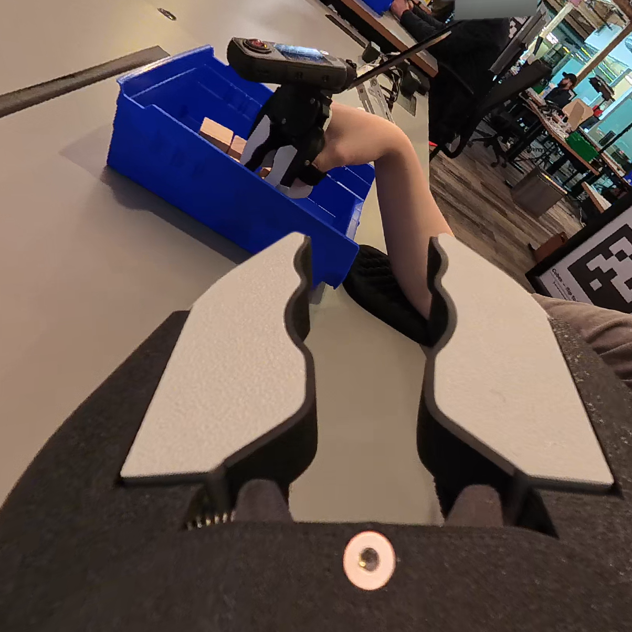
### Find the distance between the bin at column 197, row 169 and the square code at column 617, row 262. Measure in cm. Leave out the unit.
80.7

### Identify whichever of the grey table at column 6, row 278 and the bin at column 197, row 169 lies farther from the camera.
bin

### The square code at column 617, row 262 and the point at column 236, row 235: which one is nearer to the camera?
point at column 236, row 235

### distance from camera to the point at column 203, row 505? Measure in cm. Leave out the unit.
6.9

### How far back from the lens is the point at column 111, row 57? Measure in cm. Leave out the unit.
59.1

### How far away from the viewer does the point at column 442, row 193 sit? Measure in cm. Leave out the unit.
309.7

### More than 110cm between the camera and the point at column 232, row 255?
no

